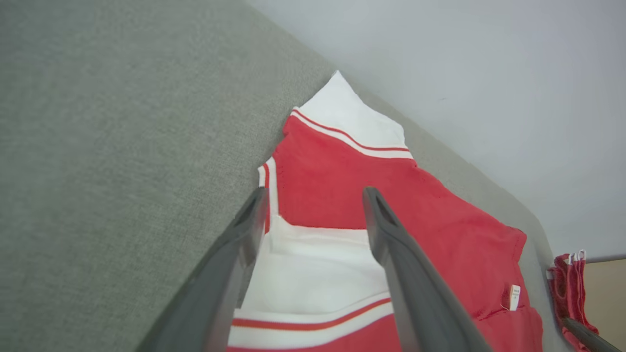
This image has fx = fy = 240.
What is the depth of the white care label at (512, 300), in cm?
29.8
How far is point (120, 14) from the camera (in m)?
0.178
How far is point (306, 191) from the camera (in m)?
0.190
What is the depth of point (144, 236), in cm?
13.3
